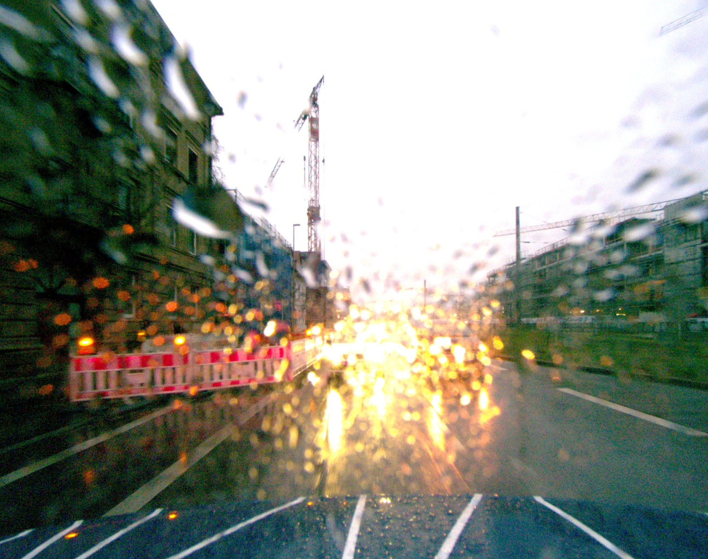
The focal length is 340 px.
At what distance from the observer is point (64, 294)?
11746 millimetres

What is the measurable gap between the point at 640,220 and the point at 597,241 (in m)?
15.2

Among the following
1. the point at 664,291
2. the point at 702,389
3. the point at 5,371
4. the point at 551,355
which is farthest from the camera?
the point at 664,291

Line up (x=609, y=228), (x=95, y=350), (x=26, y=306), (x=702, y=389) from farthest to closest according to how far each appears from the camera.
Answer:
1. (x=609, y=228)
2. (x=95, y=350)
3. (x=26, y=306)
4. (x=702, y=389)

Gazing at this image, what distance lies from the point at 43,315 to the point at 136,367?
21.4 ft

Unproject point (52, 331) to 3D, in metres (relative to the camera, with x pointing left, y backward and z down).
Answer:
(9.70, -11.15, 1.73)

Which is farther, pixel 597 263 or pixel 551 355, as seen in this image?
pixel 597 263

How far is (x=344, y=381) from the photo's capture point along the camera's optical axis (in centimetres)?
913

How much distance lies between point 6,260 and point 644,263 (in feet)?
259

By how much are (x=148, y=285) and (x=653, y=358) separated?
72.7 ft

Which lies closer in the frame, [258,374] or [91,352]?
[258,374]

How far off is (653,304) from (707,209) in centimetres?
1465

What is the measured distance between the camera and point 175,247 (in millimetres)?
17913

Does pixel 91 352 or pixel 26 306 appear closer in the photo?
pixel 26 306

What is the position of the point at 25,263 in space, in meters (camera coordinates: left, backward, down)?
(9.05, -9.80, -0.38)

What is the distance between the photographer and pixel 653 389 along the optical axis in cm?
725

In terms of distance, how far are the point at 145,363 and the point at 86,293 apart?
7.44 meters

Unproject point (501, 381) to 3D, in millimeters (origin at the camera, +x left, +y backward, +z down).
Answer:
(-3983, -8763, 2751)

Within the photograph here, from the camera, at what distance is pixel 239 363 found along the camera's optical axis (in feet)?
26.1

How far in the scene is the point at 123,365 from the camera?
22.5ft

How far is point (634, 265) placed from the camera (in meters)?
59.9

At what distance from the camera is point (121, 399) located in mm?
6857

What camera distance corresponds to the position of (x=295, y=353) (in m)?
9.43
